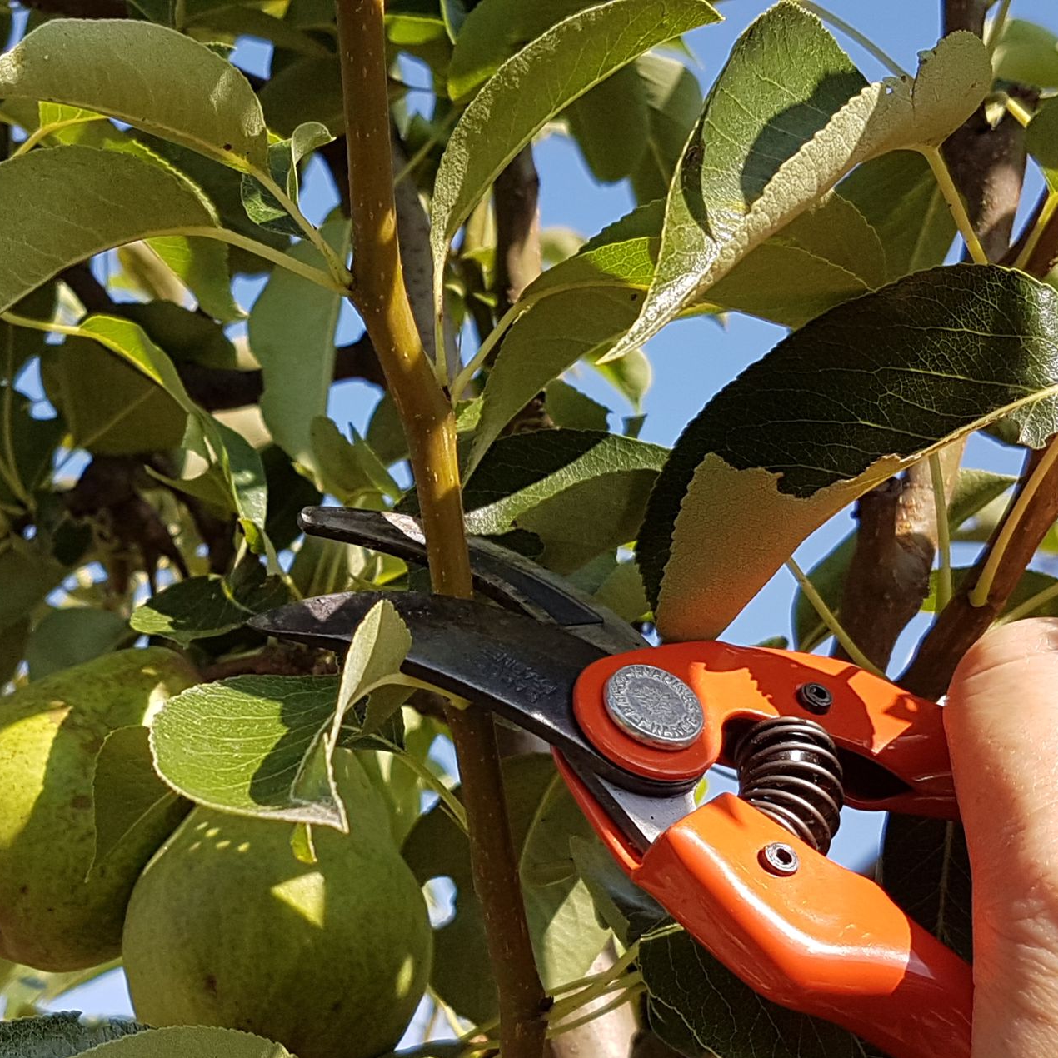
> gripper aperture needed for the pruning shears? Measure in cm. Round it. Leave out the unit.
5
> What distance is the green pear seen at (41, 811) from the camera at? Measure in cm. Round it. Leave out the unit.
53
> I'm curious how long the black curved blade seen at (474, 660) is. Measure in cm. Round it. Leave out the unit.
8
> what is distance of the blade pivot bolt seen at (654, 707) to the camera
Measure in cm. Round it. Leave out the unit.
42
